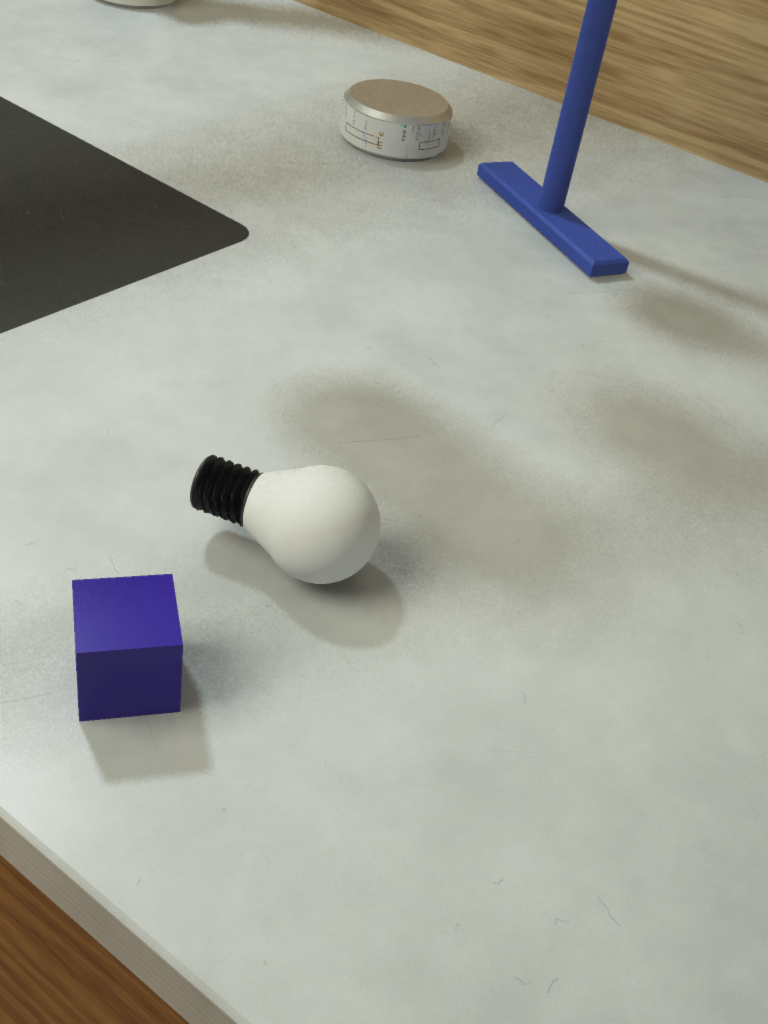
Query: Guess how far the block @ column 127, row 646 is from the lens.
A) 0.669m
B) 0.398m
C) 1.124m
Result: B
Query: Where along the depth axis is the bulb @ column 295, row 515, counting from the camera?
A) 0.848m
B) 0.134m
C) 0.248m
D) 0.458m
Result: D
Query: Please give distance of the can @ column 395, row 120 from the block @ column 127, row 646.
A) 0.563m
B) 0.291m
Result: A
